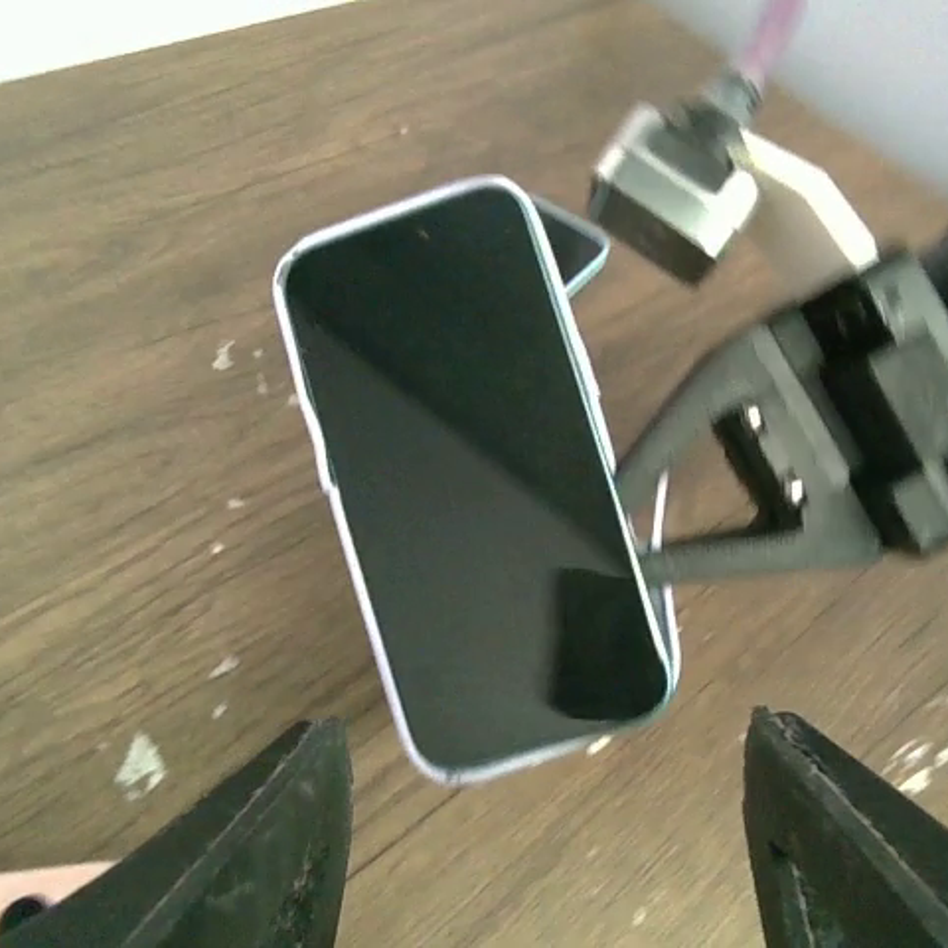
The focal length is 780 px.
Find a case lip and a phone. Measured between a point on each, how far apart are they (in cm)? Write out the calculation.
Case lip: at (476, 775), depth ≈ 19.8 cm
Phone: at (520, 632), depth ≈ 19.8 cm
Offset in the image plane ≈ 3.8 cm
Depth offset = 19.8 - 19.8 = 0.0 cm
Total distance = sqrt(offset in the image plane^2 + depth offset^2) = sqrt(3.8^2 + 0.0^2) = 3.8 cm
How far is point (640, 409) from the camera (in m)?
0.41
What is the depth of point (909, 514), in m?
0.17
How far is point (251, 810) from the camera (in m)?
0.07
